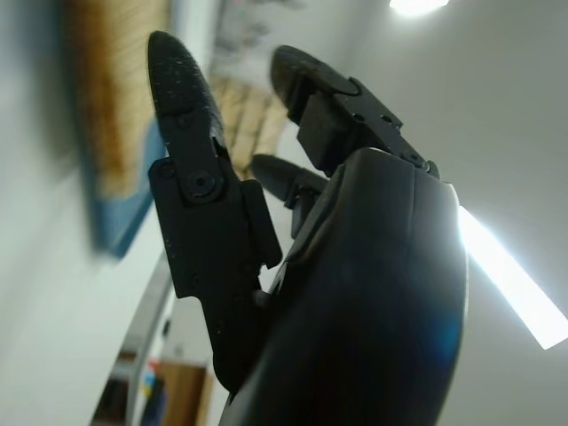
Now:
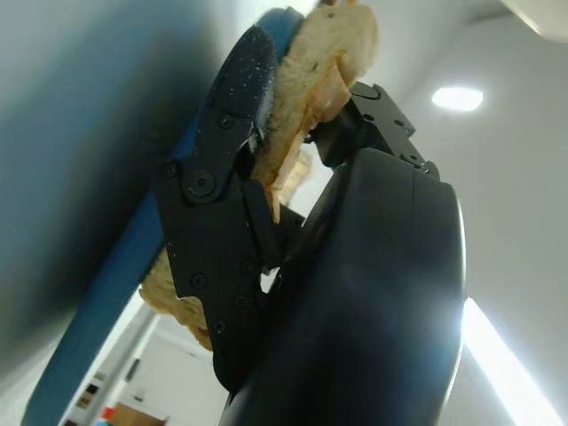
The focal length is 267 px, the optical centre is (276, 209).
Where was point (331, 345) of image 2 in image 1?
on the gripper
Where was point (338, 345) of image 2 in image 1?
on the gripper
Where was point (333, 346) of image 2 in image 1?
on the gripper
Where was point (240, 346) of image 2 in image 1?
on the gripper
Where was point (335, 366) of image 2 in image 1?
on the gripper
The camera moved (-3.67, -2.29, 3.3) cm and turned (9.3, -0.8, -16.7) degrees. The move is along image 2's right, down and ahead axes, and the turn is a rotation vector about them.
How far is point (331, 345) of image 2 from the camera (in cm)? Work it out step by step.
Same point in image 1: it moves with the camera, so can't triangulate
Depth by eye ≈ 5.7 cm
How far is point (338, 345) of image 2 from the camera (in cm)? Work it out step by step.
Same point in image 1: it moves with the camera, so can't triangulate
Depth by eye ≈ 5.7 cm
